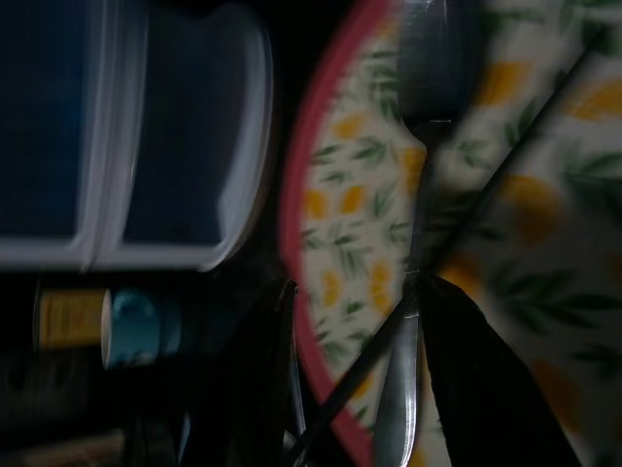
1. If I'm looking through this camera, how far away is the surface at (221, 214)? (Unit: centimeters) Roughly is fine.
30 cm
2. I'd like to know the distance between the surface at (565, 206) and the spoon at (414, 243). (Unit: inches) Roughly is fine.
2 in
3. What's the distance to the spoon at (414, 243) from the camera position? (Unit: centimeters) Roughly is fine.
15 cm
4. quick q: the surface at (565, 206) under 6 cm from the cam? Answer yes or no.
no
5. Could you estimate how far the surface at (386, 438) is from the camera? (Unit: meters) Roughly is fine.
0.15 m
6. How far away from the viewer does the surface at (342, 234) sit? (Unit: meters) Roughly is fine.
0.19 m
